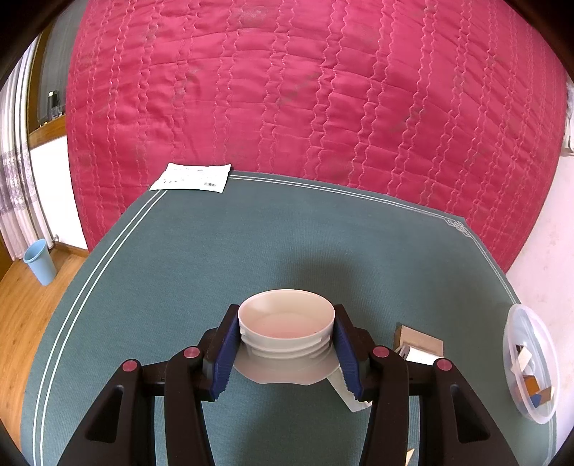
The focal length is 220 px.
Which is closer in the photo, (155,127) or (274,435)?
(274,435)

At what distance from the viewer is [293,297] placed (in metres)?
0.119

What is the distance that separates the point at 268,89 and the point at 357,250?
13.66 inches

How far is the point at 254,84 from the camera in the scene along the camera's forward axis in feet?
1.201

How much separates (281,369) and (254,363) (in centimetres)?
1.3

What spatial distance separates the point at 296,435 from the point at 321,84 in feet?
1.687

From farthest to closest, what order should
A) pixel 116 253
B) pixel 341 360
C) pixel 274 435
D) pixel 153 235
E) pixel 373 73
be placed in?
1. pixel 373 73
2. pixel 153 235
3. pixel 116 253
4. pixel 274 435
5. pixel 341 360

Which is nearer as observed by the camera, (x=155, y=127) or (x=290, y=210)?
(x=290, y=210)

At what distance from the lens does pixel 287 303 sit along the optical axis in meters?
0.117

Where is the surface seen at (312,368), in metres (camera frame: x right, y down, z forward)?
(0.011, 0.060, 0.086)

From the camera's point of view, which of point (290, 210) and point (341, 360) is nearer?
point (341, 360)

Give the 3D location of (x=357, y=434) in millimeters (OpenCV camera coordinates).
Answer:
(57, 157, 112)

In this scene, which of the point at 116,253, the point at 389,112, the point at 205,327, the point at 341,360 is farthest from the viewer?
the point at 389,112

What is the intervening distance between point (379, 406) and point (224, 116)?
48.5 centimetres

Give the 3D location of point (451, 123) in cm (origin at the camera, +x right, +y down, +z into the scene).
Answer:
(38.2, -26.7, 36.6)

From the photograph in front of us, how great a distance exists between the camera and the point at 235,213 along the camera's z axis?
330 millimetres

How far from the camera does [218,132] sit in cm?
41.8

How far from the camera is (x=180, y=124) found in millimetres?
401

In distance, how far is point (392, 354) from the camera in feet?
0.219

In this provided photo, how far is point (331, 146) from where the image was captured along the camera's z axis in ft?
1.425

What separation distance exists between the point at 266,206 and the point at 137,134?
0.378 metres

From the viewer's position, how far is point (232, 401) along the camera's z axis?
5.05 inches

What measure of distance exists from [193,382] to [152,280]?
0.189 m
